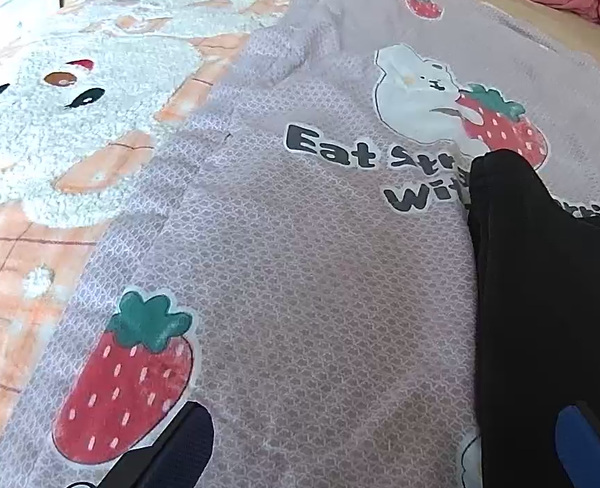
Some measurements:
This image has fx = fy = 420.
**Question:** What's the range from the camera to the spot at (440, 12)? Report lengths in cm.
**Answer:** I'd say 45.7 cm.

**Question:** What's the camera depth reading for the spot at (202, 234)? Report lengths in cm.
**Answer:** Looks like 19.7 cm.

**Question:** Looking at this photo, would you say the spot at (237, 270) is nearer to the camera than the spot at (123, 49)?
**Answer:** Yes.

**Question:** quick q: the spot at (512, 298) under 10 cm from the cam?
**Answer:** No.

**Question:** Seen from the camera, which is farther off, the spot at (553, 460) or the spot at (412, 38)?
**Answer:** The spot at (412, 38) is further away.

**Question:** How much distance lies between the spot at (440, 12) and the spot at (412, 38), point to point? Report lengths in cm.
**Answer:** roughly 12.7 cm

**Question:** Tell me the distance between the spot at (237, 270) and the spot at (123, 49). Report lengths in cm.
**Answer:** Estimated: 30.1 cm.

